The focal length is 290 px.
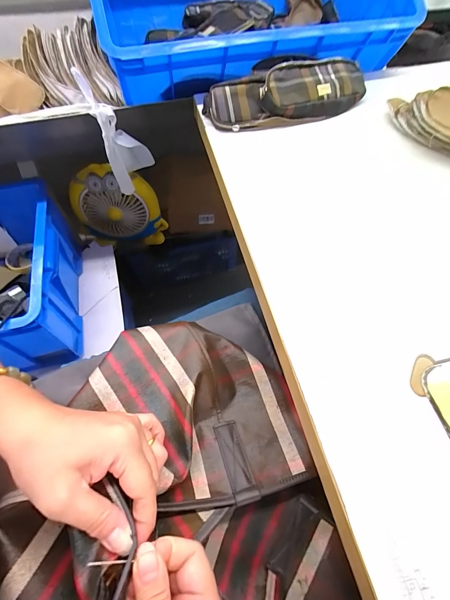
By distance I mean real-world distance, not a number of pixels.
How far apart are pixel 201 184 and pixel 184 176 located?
53 millimetres

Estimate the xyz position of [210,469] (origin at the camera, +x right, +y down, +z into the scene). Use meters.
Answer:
(-0.015, 0.176, 0.298)

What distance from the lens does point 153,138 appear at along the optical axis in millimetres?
606

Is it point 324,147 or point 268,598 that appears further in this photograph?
point 324,147

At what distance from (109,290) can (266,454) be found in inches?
21.97

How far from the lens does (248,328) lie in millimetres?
421

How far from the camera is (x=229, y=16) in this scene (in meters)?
0.56

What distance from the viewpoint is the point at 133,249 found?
934 mm

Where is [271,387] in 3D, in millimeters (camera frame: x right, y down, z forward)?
(57, 107, 351)

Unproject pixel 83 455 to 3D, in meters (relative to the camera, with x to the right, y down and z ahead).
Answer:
(-0.099, 0.108, 0.200)

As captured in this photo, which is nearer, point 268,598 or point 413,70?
point 268,598

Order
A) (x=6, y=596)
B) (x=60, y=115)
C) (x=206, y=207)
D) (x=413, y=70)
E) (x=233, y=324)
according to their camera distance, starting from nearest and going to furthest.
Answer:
(x=6, y=596), (x=233, y=324), (x=60, y=115), (x=413, y=70), (x=206, y=207)

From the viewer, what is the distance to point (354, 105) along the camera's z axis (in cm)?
46.9

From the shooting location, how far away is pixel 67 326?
59.5cm

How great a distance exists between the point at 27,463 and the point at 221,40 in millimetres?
566

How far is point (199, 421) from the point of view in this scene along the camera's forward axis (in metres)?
0.33

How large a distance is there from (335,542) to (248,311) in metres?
0.29

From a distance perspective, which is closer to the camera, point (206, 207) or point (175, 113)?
point (175, 113)

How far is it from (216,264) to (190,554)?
0.98 m

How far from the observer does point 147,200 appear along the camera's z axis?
818 mm

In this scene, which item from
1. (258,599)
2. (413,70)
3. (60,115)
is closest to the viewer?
(258,599)

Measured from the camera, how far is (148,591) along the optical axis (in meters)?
0.18

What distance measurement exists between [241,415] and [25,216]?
638mm
